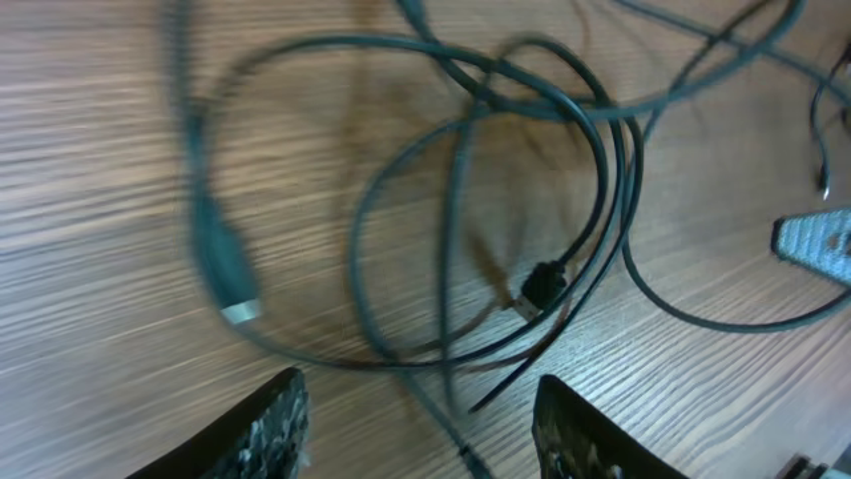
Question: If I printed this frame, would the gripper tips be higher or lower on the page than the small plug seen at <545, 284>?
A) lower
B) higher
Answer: A) lower

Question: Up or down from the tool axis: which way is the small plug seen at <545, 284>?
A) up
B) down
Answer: B) down

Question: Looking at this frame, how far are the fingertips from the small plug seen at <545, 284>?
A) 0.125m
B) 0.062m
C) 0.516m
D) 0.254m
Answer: A) 0.125m

